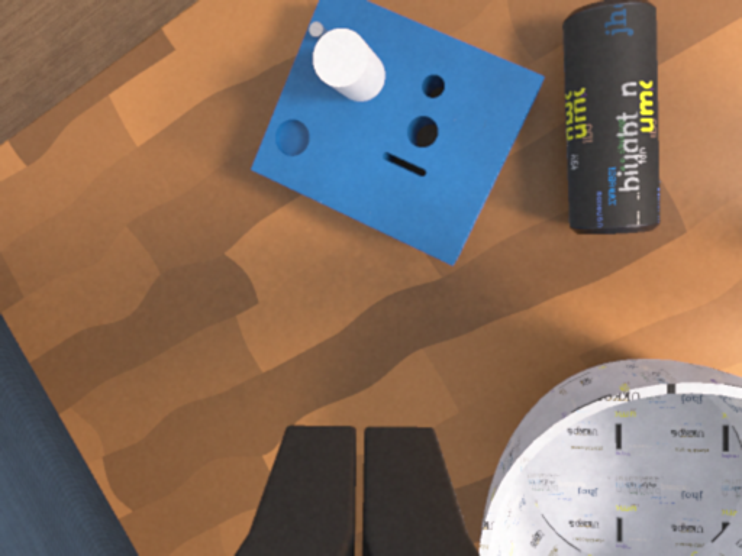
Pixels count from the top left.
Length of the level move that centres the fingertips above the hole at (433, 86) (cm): 11.3 cm
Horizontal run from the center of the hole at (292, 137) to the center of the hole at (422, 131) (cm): 8.4 cm
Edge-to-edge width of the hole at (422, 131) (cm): 2.0 cm
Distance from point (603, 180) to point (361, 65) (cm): 15.5 cm
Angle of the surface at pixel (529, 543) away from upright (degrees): 16 deg
